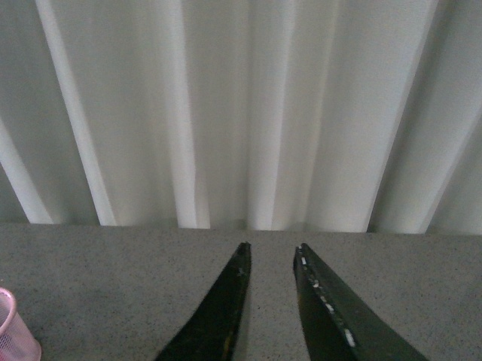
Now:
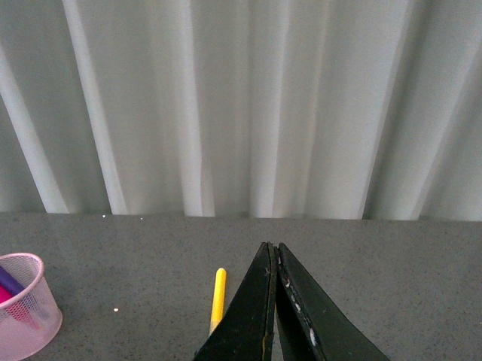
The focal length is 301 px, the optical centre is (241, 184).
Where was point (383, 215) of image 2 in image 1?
[389, 229]
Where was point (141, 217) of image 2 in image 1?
[131, 229]
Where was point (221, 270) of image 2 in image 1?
hidden
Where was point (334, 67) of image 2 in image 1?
[343, 71]
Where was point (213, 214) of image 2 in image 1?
[208, 226]
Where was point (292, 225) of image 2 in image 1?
[292, 239]
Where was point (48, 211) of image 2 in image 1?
[31, 222]
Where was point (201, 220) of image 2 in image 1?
[195, 233]
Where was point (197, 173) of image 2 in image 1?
[191, 184]
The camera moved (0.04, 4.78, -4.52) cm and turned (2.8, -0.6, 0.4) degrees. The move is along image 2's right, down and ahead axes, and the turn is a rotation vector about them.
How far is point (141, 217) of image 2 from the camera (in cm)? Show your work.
Match in image 1: (131, 229)
Lens distortion: small
Corrected for the turn = (131, 229) rotated by (-2.8, 0.6, -0.4) degrees = (134, 245)
Parallax in y = 245 - 217 = 28 px
Pixels from centre = 245 - 184 = 61 px
Depth = (focal length · move down - pixels from centre · move ahead) / parallax = (301 · 4.78 - 61 · (-4.52)) / 28 = (1438.78 - (-275.72)) / 28 = 1714.5 / 28 = 61.2 cm
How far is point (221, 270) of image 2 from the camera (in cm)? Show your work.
Match in image 1: hidden, so can't triangulate
Estimated depth ≈ 47.6 cm
